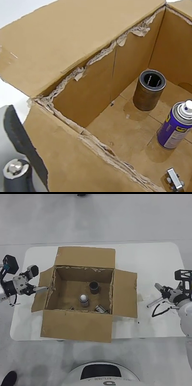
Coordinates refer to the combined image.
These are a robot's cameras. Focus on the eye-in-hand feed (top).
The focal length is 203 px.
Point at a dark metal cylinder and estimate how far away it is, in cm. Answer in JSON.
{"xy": [151, 89], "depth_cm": 35.8}
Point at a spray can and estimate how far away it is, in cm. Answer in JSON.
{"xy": [176, 125], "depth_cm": 31.4}
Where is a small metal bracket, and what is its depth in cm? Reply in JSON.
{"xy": [175, 180], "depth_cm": 32.5}
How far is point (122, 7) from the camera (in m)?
0.33
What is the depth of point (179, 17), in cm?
36.4
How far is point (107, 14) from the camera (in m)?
0.31
